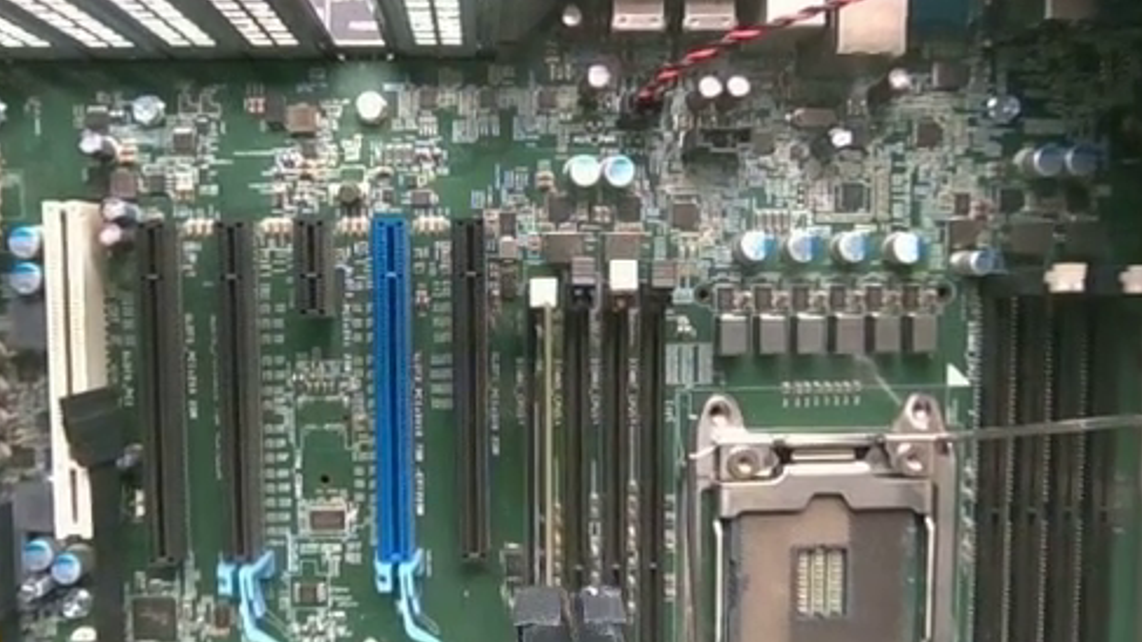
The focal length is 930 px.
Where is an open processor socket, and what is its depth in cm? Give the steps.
Location: (819, 575)
Edge pixels: (714, 557), (953, 557)
Apparent span = 953 - 714 = 239 px
Actual span: about 6.8 cm
Distance = focal length * actual span / apparent span = 930 * 6.8 / 239 = 26.5 cm
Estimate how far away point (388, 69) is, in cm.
24.6
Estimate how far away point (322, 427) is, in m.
0.25
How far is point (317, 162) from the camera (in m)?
0.25
